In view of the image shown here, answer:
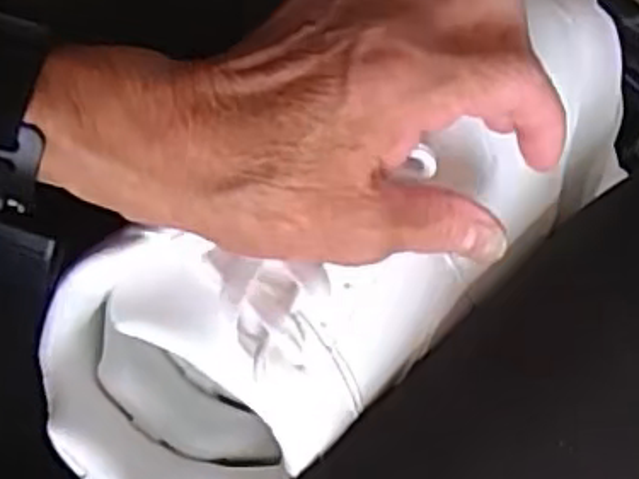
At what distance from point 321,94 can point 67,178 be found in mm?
79

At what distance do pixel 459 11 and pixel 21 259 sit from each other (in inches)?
6.52

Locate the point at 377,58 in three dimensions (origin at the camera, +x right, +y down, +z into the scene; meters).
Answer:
(0.016, -0.050, 0.269)

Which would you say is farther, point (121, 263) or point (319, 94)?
point (121, 263)

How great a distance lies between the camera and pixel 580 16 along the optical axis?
391mm

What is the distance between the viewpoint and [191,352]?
1.042 ft

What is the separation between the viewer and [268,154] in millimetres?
279

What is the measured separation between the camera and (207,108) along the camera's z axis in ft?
0.939

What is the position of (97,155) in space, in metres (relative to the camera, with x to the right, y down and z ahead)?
(-0.062, -0.024, 0.283)

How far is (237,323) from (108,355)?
7.0 centimetres

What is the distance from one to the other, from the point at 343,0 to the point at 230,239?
3.13 inches

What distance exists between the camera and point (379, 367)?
1.123 feet

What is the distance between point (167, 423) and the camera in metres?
0.350

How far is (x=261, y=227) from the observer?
11.23 inches

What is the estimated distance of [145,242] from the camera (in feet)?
1.038

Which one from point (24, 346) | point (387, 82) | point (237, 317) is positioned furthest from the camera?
point (24, 346)

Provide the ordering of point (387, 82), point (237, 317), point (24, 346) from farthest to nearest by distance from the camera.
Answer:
point (24, 346) → point (237, 317) → point (387, 82)

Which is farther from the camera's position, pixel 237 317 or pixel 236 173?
pixel 237 317

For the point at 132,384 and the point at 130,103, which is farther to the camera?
the point at 132,384

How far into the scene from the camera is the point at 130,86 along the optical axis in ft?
0.954

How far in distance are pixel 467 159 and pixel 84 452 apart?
0.162 meters

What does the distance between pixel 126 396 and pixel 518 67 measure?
0.181m

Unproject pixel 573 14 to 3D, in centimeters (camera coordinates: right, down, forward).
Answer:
(10.4, -9.3, 38.6)
